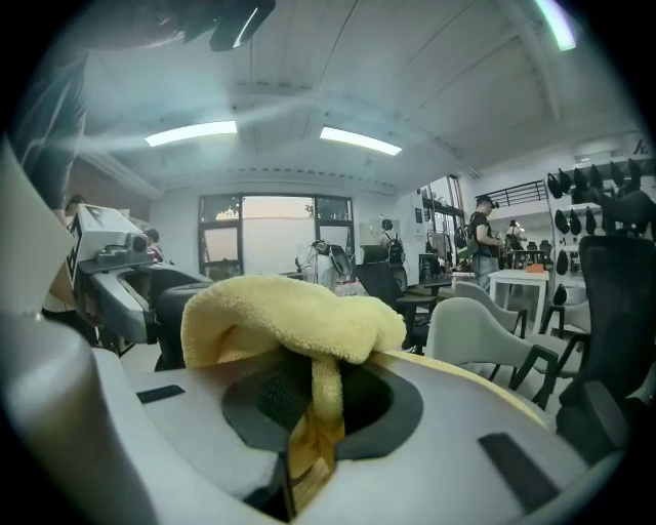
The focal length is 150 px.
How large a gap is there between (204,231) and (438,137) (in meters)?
4.798

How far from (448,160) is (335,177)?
2.397 m

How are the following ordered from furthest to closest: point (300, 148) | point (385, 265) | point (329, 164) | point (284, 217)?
1. point (284, 217)
2. point (329, 164)
3. point (300, 148)
4. point (385, 265)

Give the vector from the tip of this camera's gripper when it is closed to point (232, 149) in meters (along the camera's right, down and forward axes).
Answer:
(-1.594, -2.000, 1.866)

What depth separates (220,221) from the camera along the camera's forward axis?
2924 mm

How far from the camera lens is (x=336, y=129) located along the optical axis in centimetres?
149.8

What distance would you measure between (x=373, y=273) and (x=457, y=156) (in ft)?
9.805

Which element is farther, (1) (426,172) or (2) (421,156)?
(1) (426,172)

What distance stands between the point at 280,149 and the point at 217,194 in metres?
1.763

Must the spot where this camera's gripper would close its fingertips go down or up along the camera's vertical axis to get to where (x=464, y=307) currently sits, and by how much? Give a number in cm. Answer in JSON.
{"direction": "down", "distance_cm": 10.9}

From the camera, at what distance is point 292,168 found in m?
2.863

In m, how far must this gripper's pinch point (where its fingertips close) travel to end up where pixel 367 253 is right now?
1.272

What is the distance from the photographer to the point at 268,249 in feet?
10.789

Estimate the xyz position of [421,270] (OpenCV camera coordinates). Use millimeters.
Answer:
(2562, 105, 3912)

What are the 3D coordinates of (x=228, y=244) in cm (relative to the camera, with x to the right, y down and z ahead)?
(-217.8, -47.3, 301.2)

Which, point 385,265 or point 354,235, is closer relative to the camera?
point 385,265

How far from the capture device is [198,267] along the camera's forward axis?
8.979 ft

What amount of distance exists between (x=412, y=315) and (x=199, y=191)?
4224 mm

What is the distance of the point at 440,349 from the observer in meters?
0.436

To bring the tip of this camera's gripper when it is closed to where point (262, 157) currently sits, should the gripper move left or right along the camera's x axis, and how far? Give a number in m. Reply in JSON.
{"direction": "left", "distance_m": 1.187}

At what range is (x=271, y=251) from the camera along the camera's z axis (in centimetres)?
331.1

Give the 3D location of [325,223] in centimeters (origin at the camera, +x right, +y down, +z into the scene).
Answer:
(-7.8, -103.9, 364.5)

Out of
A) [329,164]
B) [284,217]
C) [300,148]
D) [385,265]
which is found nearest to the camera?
[385,265]

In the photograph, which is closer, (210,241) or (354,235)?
(210,241)

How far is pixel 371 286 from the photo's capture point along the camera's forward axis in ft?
4.091

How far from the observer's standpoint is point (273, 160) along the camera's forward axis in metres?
2.505

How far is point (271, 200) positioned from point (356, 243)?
7.373 feet
